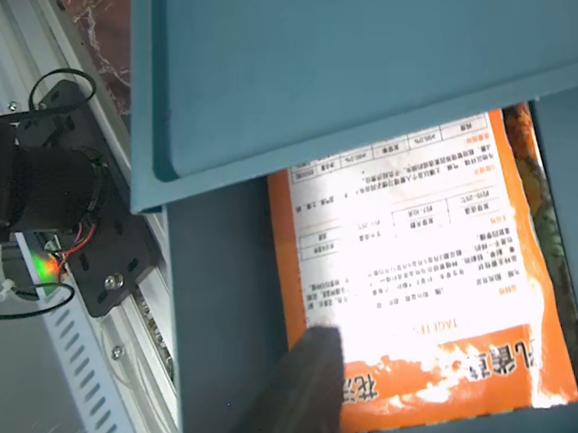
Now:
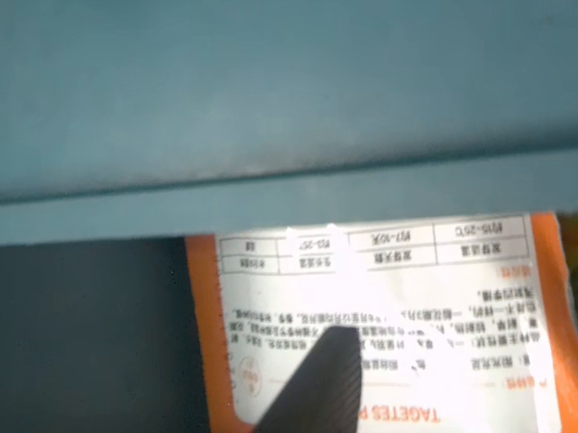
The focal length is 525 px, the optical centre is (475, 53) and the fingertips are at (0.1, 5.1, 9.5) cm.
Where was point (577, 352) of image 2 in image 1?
[539, 260]
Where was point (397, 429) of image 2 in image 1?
[431, 338]
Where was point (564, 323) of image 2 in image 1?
[529, 242]
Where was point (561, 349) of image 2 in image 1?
[528, 258]
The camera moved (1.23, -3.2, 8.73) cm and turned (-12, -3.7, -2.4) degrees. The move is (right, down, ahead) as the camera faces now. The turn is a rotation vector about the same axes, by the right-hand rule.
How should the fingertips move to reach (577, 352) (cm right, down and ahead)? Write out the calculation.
Same point in image 1: (539, 260)
Lens distortion: small
Without the rotation = (539, 260) rotated by (12, 3.7, 2.4) degrees = (563, 145)
Shift in y = 145 - 352 = -207 px
Pixels from centre = 145 - 53 = 92 px
Depth = (focal length * move down - pixels from centre * move ahead) / shift = (525 * (-3.2) - 92 * 8.73) / (-207) = (-1680 - 803.16) / (-207) = -2483.16 / (-207) = 12.0 cm
Right of the camera ≈ 2.3 cm
Down from the camera ≈ 6.4 cm
Offset = (right, down, depth) - fingertips = (2.3, 6.4, 12.0) - (0.1, 5.1, 9.5) = (2.2, 1.3, 2.5) cm
Is that point where the fingertips would close? no
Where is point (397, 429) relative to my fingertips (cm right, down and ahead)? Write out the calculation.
Same point in image 1: (431, 338)
Lens distortion: small
Without the rotation = (431, 338) rotated by (12, 3.7, 2.4) degrees = (459, 207)
Shift in y = 207 - 429 = -222 px
Pixels from centre = 207 - 53 = 154 px
Depth = (focal length * move down - pixels from centre * move ahead) / shift = (525 * (-3.2) - 154 * 8.73) / (-222) = (-1680 - 1344.42) / (-222) = -3024.42 / (-222) = 13.6 cm
Right of the camera ≈ -2.0 cm
Down from the camera ≈ 9.1 cm
Offset = (right, down, depth) - fingertips = (-2.0, 9.1, 13.6) - (0.1, 5.1, 9.5) = (-2.1, 4.0, 4.1) cm
Is that point where the fingertips would close? no
